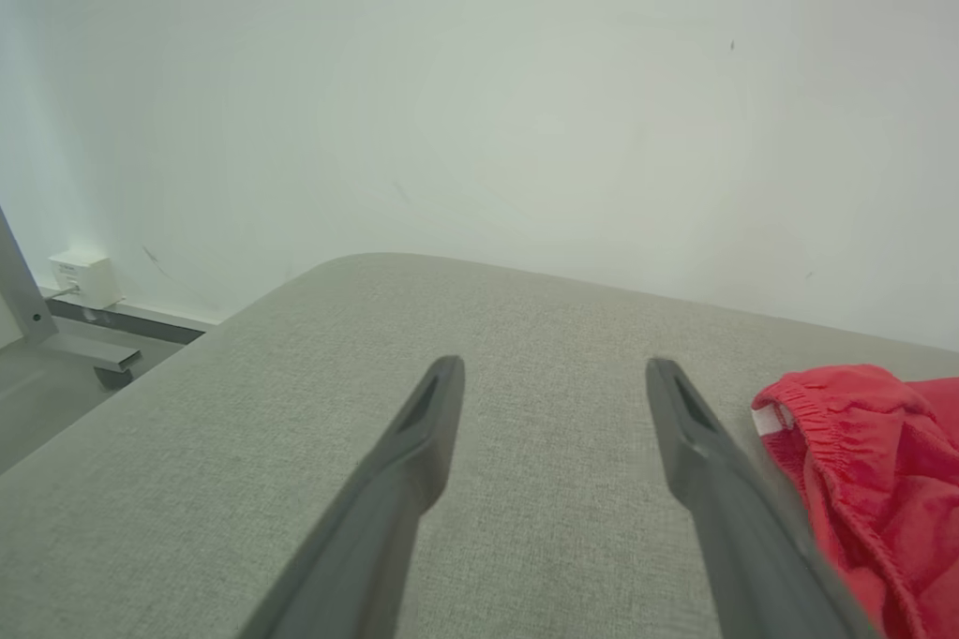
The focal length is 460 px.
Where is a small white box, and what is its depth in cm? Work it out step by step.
Position in the image: (82, 268)
Edge pixels: (77, 250), (95, 308)
Apparent span = √((95 - 77)² + (308 - 250)²) = 61 px
Real span ≈ 10.7 cm
Depth = focal length · real span / apparent span = 460 · 10.7 / 61 = 80.7 cm
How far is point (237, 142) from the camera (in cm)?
65.8
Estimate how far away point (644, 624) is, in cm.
19.0
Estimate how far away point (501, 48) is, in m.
0.551
